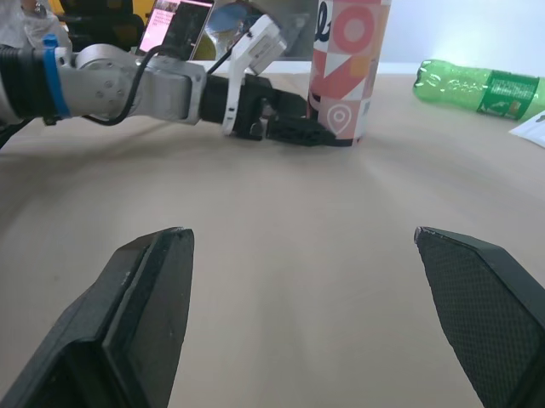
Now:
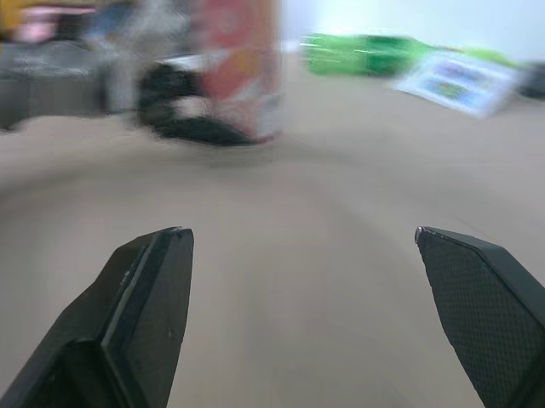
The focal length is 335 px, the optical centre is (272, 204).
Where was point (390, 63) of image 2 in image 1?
[508, 102]
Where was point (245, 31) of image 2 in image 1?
[370, 42]
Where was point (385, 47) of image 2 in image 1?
[508, 84]
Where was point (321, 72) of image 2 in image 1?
[427, 99]
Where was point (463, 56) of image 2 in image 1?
out of view
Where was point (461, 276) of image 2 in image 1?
on the gripper
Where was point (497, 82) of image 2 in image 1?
out of view
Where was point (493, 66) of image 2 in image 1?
out of view
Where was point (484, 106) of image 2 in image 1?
out of view
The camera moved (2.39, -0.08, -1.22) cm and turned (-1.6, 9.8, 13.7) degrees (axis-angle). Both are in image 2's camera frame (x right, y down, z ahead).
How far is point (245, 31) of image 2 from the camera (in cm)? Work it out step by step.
Same point in image 1: (370, 42)
Lens distortion: small
Corrected for the turn = (370, 42) rotated by (1.6, -9.8, -13.7) degrees = (270, 23)
Shift in x = 270 - 245 = 25 px
Pixels from centre = 270 - 272 = -2 px
Depth = (focal length × move right - pixels from centre × move ahead) / shift = (335 × 2.39 - (-2) × (-1.22)) / 25 = (800.65 - 2.44) / 25 = 798.21 / 25 = 31.9 cm
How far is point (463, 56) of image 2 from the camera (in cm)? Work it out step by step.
Same point in image 1: out of view, so can't triangulate
Depth by eye ≈ 48.5 cm
